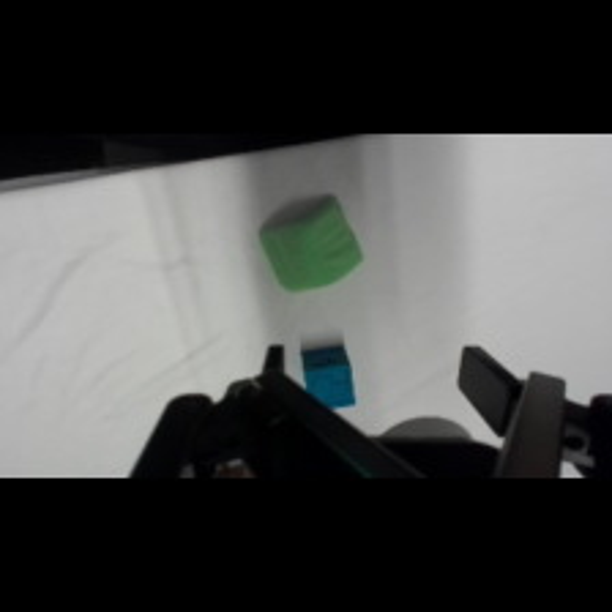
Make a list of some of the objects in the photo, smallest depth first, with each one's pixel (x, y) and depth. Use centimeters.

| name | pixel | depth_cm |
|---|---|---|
| green block | [321, 247] | 35.3 |
| blue cube | [329, 375] | 38.6 |

